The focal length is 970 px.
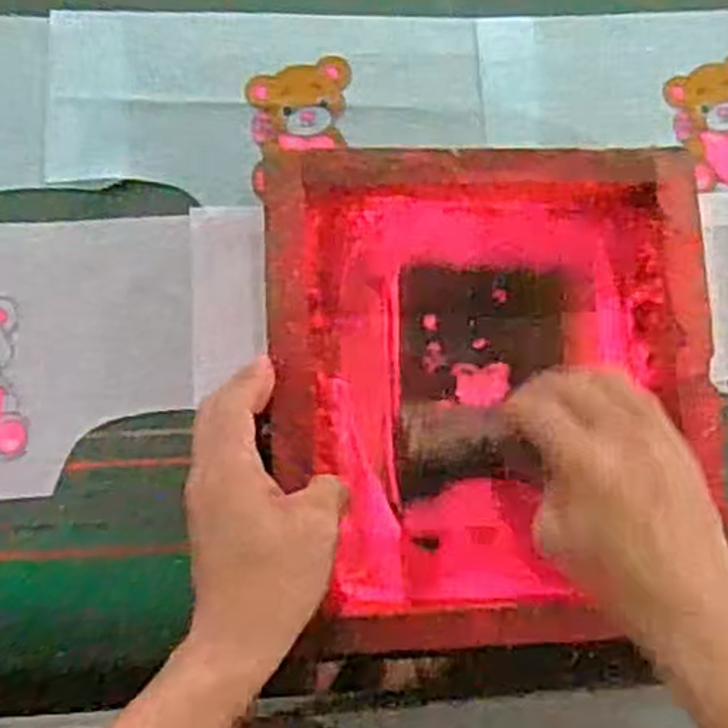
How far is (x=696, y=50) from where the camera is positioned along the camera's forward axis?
0.591 meters

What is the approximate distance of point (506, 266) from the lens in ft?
1.852

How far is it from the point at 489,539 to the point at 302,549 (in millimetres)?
123

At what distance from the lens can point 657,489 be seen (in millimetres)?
427

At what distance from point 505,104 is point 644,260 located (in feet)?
0.429

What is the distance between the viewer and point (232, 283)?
566 millimetres

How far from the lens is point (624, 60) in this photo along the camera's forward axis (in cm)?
59.0

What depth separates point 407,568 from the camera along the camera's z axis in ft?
1.758

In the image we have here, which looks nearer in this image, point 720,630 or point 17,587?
point 720,630

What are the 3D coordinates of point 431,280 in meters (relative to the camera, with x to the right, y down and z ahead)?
(0.039, -0.048, 0.561)

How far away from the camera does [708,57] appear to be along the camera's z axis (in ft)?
1.942

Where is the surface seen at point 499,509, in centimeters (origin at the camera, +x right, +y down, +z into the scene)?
(7.5, 8.0, 53.4)

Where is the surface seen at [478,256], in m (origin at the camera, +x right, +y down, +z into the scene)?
(0.066, -0.062, 0.563)

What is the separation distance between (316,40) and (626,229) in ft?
0.701

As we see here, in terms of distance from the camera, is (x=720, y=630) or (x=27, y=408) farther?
(x=27, y=408)

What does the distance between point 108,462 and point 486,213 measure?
256 millimetres

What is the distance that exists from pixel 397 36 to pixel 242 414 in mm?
256

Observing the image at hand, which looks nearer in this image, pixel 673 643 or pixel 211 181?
pixel 673 643

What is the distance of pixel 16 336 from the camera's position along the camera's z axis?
0.555 metres

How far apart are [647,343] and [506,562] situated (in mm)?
146

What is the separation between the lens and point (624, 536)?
0.422 meters
